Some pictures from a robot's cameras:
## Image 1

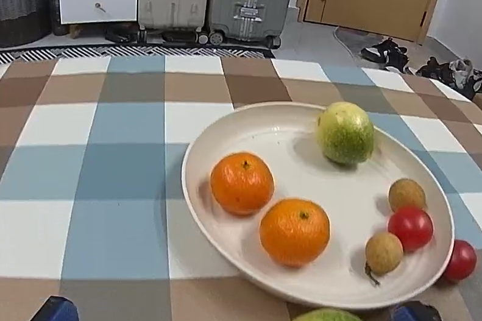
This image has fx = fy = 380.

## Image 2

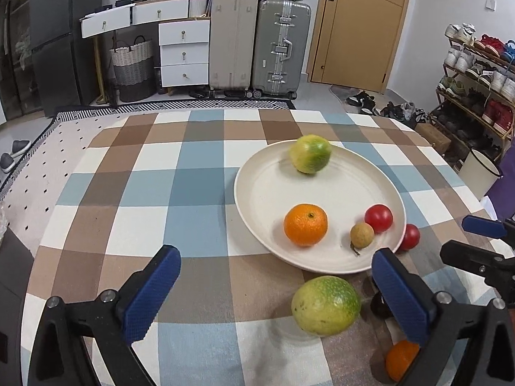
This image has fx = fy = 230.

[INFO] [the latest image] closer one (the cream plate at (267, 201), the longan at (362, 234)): The longan.
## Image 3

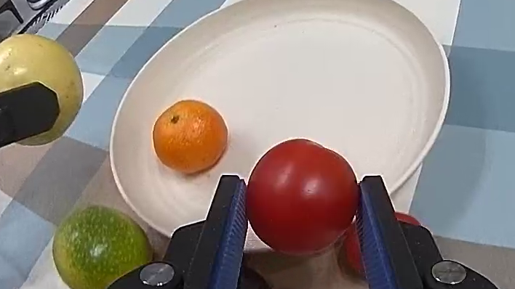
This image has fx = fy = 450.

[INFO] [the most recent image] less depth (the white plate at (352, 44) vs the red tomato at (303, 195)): The red tomato.
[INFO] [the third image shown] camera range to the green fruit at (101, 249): 19.5 centimetres.
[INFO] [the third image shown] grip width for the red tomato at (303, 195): 3.2 centimetres.
